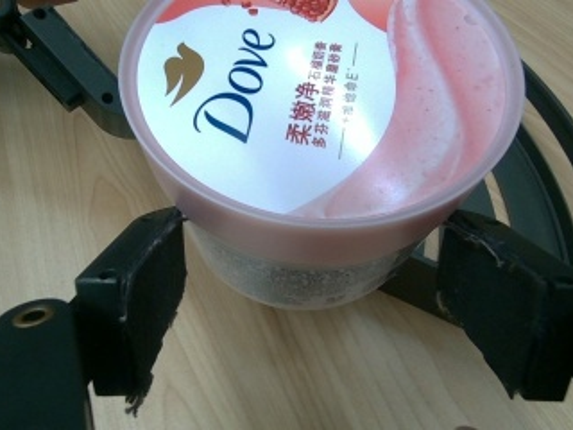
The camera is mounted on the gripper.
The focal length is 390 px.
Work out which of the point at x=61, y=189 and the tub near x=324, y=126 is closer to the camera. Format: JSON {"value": "tub near x=324, y=126"}
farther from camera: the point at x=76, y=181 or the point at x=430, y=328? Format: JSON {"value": "point at x=76, y=181"}
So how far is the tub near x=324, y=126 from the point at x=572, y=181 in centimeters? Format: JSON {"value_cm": 23.4}
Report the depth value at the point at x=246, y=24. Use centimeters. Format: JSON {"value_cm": 8.3}
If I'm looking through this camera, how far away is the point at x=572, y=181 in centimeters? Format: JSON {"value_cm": 23.9}
